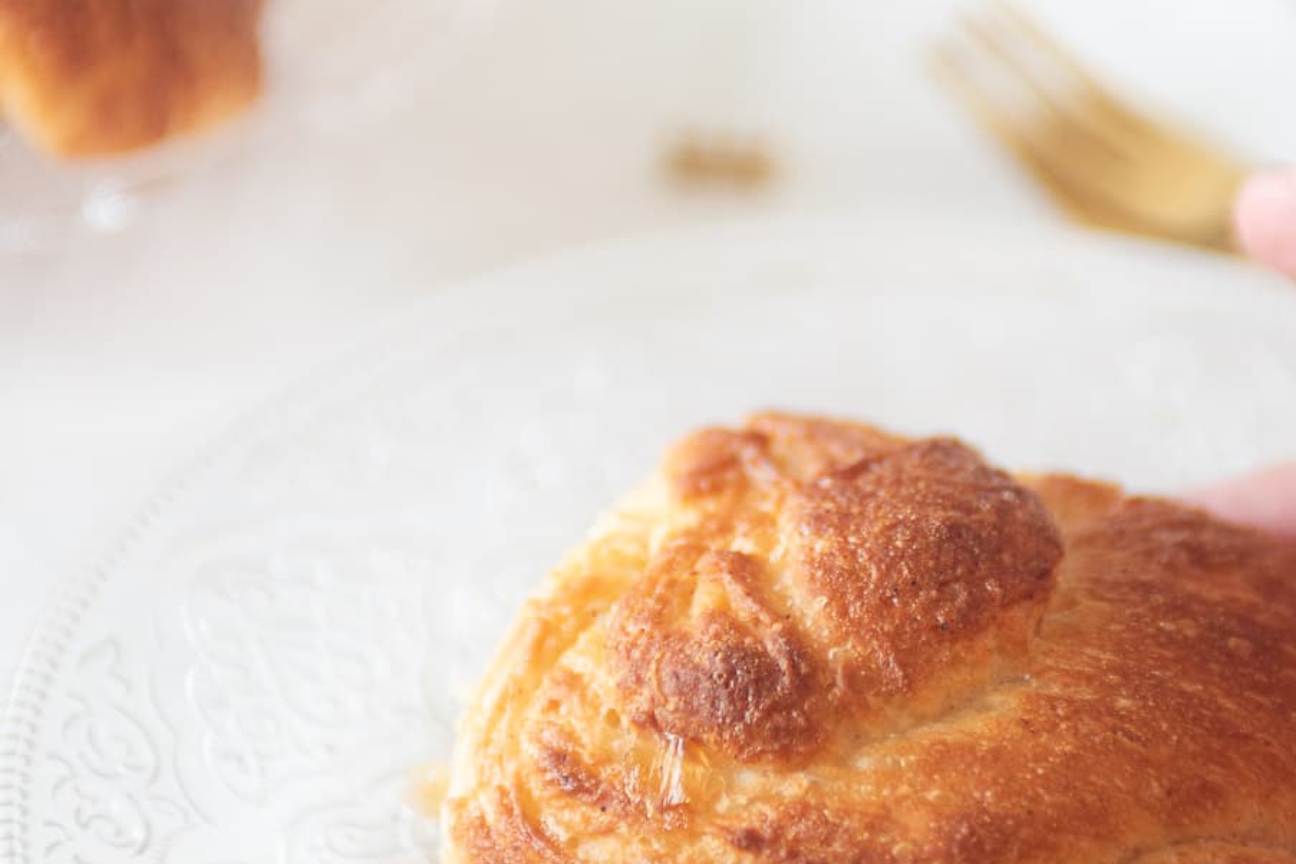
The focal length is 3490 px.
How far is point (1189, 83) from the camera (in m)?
0.474
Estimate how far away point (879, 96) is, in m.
0.466
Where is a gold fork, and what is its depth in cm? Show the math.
Location: (1085, 134)
Edge pixels: (946, 35), (1236, 249)
Span in the image = √((1236 − 946)² + (249 − 35)²) = 360 px
Physical span ≈ 4.6 cm
Distance = focal length × physical span ÷ span in the image = 3490 × 4.6 ÷ 360 = 44.6 cm
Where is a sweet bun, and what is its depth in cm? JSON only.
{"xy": [909, 775], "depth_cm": 30.2}
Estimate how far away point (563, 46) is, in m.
0.475
